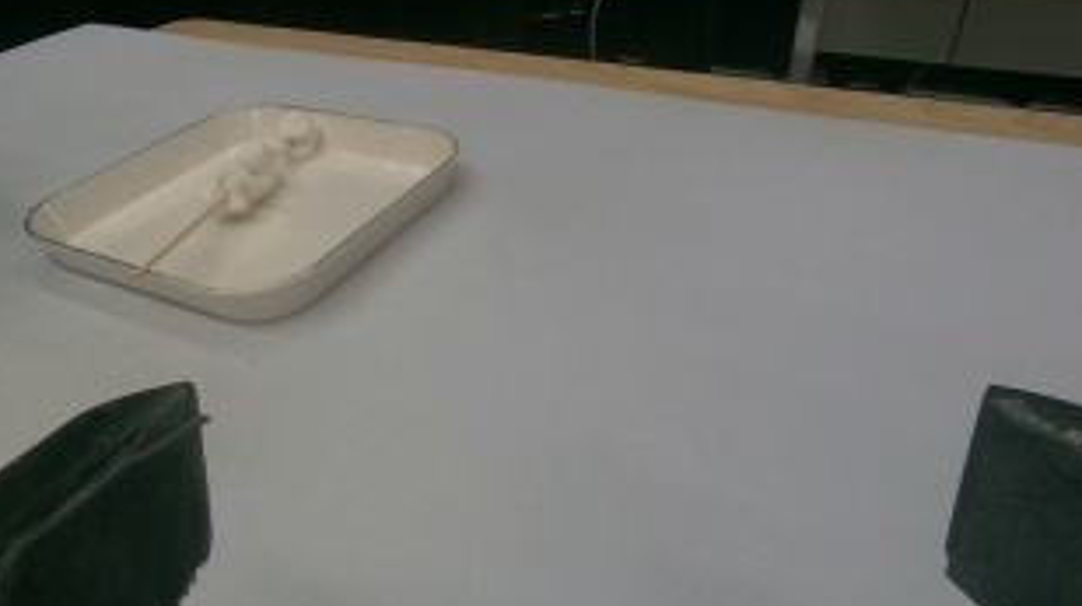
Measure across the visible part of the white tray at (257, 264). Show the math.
True span ≈ 16.0 cm
Opposite edges: (113, 283), (427, 127)
Apparent span = √((427 - 113)² + (283 - 127)²) = 351 px
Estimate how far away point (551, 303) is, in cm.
27.9
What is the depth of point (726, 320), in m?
0.264
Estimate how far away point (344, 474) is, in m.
0.219
